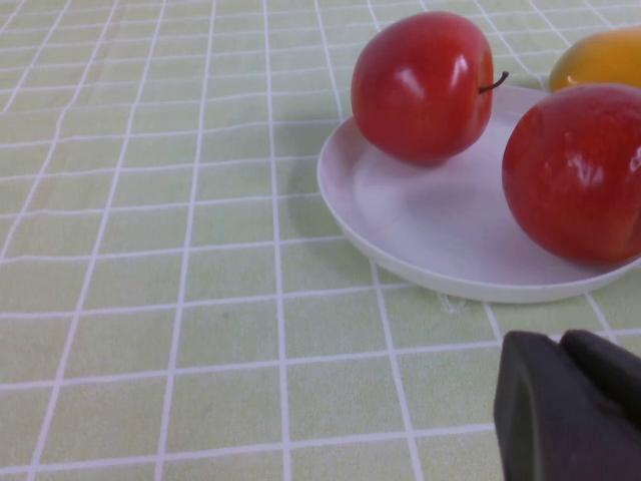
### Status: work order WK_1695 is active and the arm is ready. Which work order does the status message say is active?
The active work order is WK_1695.

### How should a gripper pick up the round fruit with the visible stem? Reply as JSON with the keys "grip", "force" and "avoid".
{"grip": "close around opposite sides of the fruit near its middle", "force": "gentle, just enough to stop it slipping", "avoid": "pulling on the stem or tipping the plate"}

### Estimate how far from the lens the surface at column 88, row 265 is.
around 31.1cm

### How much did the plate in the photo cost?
The photo doesn't show what the plate cost, so I can't tell.

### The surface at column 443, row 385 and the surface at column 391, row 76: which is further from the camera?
the surface at column 391, row 76

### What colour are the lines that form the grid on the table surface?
White

